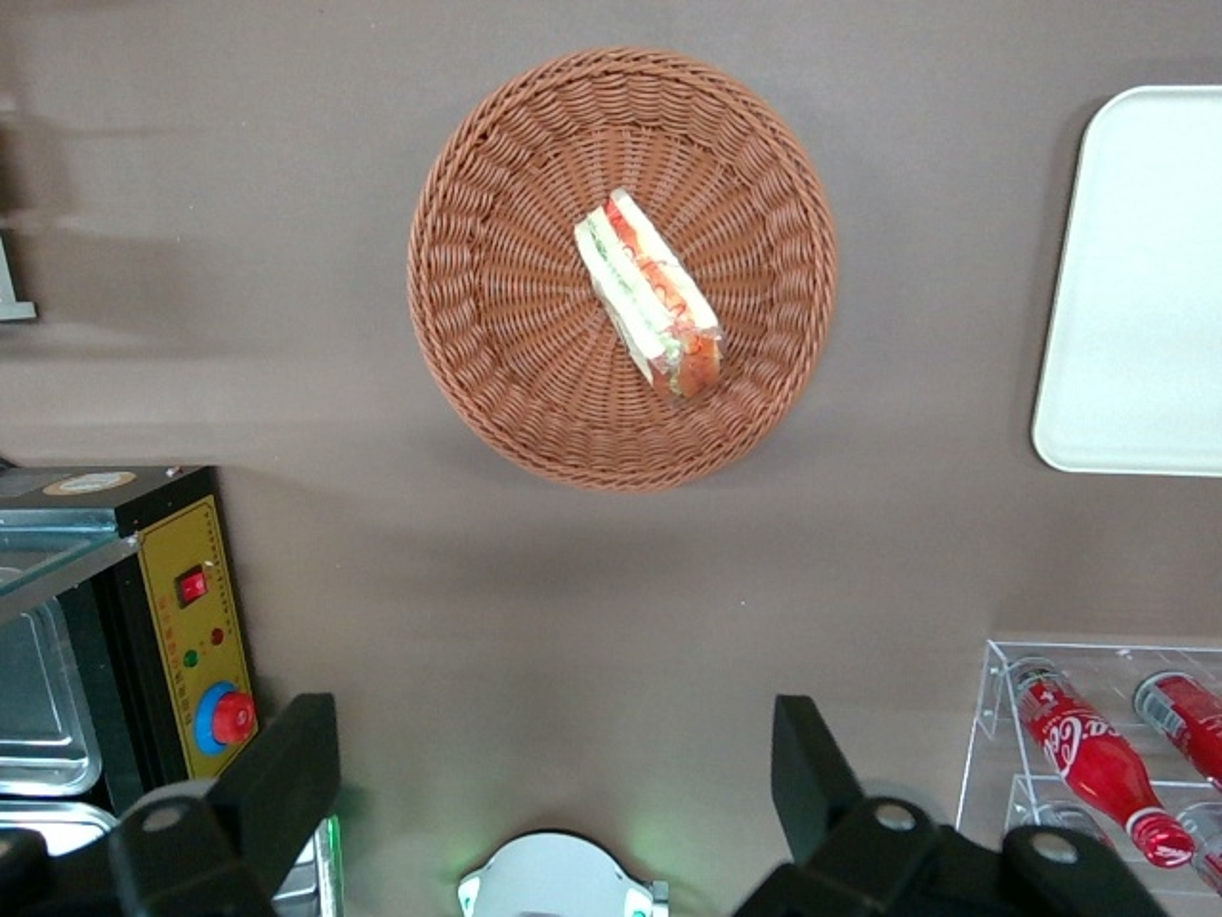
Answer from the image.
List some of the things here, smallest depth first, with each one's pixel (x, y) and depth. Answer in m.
1. wrapped sandwich: [659, 314], 0.444 m
2. red soda bottle: [1075, 738], 0.518 m
3. white tray: [1133, 371], 0.539 m
4. brown wicker basket: [506, 318], 0.557 m
5. clear plastic bin: [1007, 776], 0.641 m

